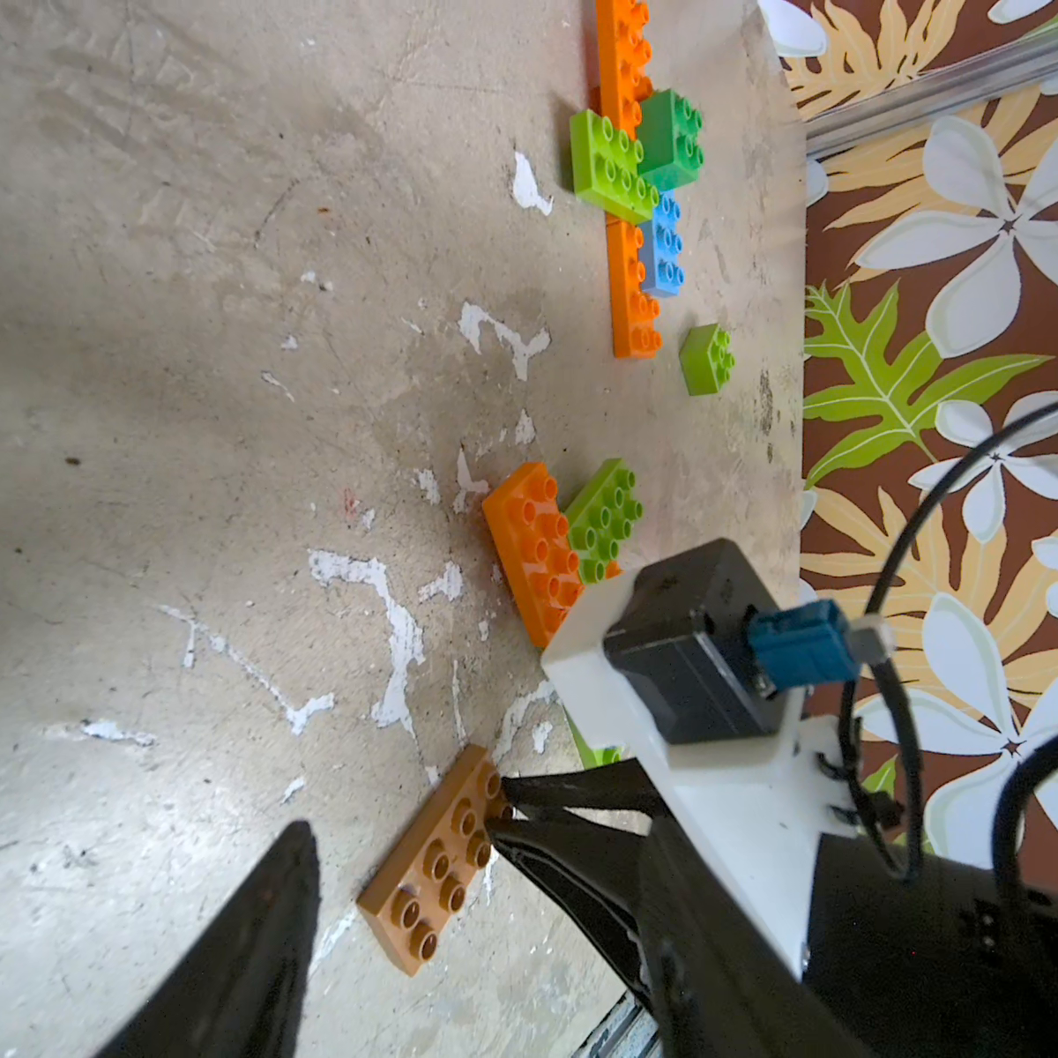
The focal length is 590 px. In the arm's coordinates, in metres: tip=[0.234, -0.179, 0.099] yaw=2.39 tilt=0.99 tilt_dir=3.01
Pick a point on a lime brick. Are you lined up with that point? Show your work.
Lime brick: at (604, 511)
Spot straight below the gripper: (213, 742)
Gap right in the picture ≈ 0.163 m
Gap up in the picture ≈ 0.060 m
Picture right, in the arm's axes = (cos(yaw), sin(yaw)) = (cos(2.39), sin(2.39)) = (-0.731, 0.683)
Picture up, in the arm's axes = (-sin(yaw), cos(yaw)) = (-0.683, -0.731)
Move = gap right · picture right + gap up · picture up = 0.163 · (-0.731, 0.683) + 0.060 · (-0.683, -0.731) = (-0.160, 0.067) m
New position = tip + move = (0.234, -0.179) + (-0.160, 0.067) = (0.074, -0.112) m
Length of the move = √((-0.160)² + 0.067²) = 0.173 m
Lined up (within 0.02 m)? 0.173 ≥ 0.02, so no
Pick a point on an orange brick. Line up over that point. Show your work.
Orange brick: at (532, 549)
Spot straight below the gripper: (213, 742)
Gap right in the picture ≈ 0.108 m
Gap up in the picture ≈ 0.046 m
Picture right, in the arm's axes = (cos(yaw), sin(yaw)) = (cos(2.39), sin(2.39)) = (-0.731, 0.683)
Picture up, in the arm's axes = (-sin(yaw), cos(yaw)) = (-0.683, -0.731)
Move = gap right · picture right + gap up · picture up = 0.108 · (-0.731, 0.683) + 0.046 · (-0.683, -0.731) = (-0.110, 0.040) m
New position = tip + move = (0.234, -0.179) + (-0.110, 0.040) = (0.124, -0.139) m
Length of the move = √((-0.110)² + 0.040²) = 0.117 m
Lined up already (within 0.02 m)? 0.117 ≥ 0.02, so no
